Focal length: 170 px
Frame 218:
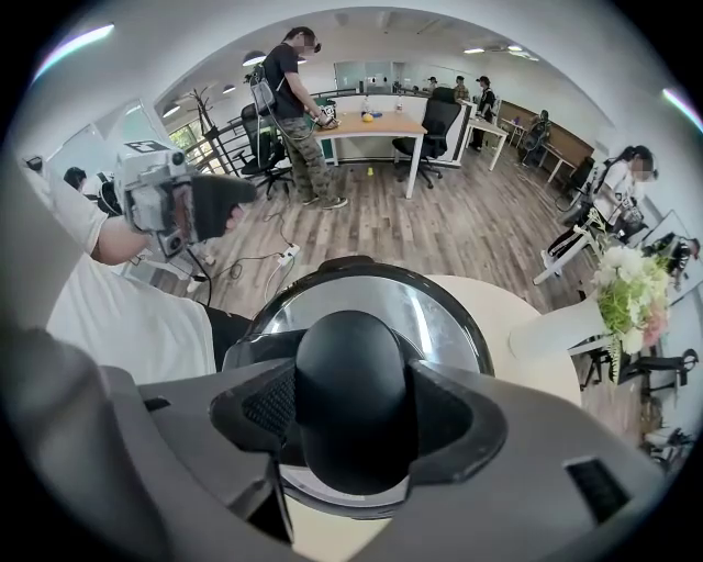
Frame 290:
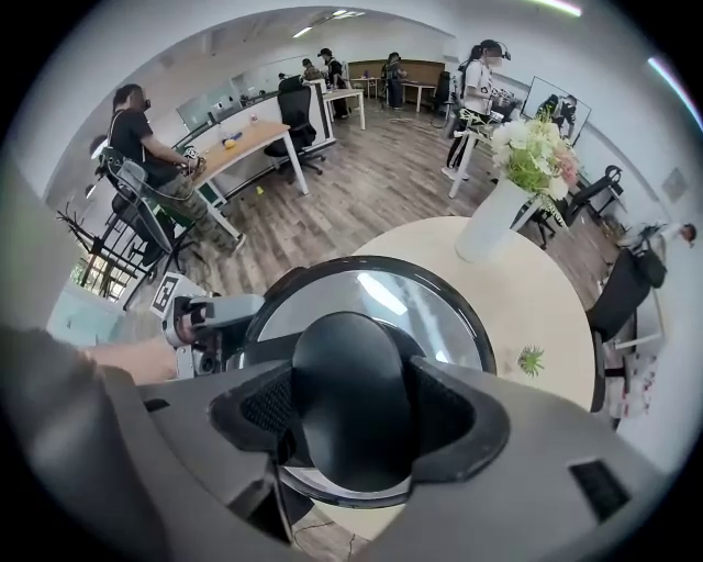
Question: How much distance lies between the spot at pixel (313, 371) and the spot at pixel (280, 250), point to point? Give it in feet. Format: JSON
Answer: {"answer_ft": 5.0}

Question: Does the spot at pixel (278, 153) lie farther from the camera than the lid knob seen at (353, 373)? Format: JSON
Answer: {"answer": true}

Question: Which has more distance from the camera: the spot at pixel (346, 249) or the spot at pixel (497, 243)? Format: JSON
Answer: {"answer": "spot at pixel (346, 249)"}

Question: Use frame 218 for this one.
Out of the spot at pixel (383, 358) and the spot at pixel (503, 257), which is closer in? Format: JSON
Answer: {"answer": "spot at pixel (383, 358)"}

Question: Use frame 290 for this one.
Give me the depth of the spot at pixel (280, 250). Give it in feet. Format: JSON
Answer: {"answer_ft": 4.7}

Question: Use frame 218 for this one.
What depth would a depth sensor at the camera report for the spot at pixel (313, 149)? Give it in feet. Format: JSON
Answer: {"answer_ft": 4.0}

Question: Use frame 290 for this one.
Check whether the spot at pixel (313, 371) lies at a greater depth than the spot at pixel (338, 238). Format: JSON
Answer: {"answer": false}

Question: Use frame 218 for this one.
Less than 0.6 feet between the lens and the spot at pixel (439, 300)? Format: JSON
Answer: {"answer": true}

